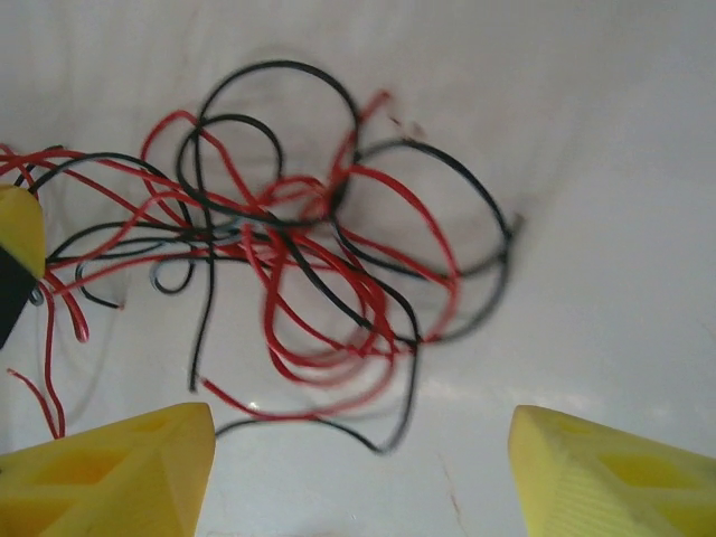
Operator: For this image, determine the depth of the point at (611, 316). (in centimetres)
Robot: About 17.3 centimetres
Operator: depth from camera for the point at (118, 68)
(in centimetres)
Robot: About 23.3 centimetres
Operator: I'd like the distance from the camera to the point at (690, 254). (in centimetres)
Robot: About 15.9 centimetres
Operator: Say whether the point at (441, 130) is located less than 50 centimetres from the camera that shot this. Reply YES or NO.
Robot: YES
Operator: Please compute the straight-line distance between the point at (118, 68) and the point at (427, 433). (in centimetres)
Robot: About 24.9 centimetres
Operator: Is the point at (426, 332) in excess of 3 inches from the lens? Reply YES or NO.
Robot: YES
